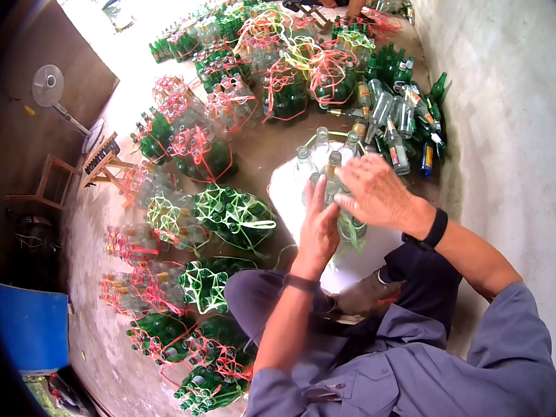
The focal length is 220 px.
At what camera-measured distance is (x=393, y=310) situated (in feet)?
1.211

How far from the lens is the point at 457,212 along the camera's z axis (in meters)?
0.609

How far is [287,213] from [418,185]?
0.635m

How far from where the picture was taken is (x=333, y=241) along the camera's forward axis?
1.230 ft

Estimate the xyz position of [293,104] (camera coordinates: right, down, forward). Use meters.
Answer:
(0.060, -0.474, 0.899)

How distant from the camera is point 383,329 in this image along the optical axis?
37.6 centimetres

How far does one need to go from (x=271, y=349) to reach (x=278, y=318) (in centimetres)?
6.3

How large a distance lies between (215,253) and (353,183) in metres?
0.732

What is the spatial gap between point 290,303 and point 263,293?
0.250 ft

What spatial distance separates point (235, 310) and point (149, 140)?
39.67 inches

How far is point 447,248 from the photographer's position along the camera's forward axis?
0.228 m

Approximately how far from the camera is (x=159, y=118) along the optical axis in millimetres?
1026

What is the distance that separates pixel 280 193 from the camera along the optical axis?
710mm

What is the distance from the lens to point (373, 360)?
30.5 centimetres

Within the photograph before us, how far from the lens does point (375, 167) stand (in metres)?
0.307

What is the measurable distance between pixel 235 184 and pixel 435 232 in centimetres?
87.2

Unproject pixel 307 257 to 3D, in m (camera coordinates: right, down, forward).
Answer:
(0.053, 0.088, 0.379)

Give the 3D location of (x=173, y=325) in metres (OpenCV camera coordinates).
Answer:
(-0.465, 0.495, 0.748)
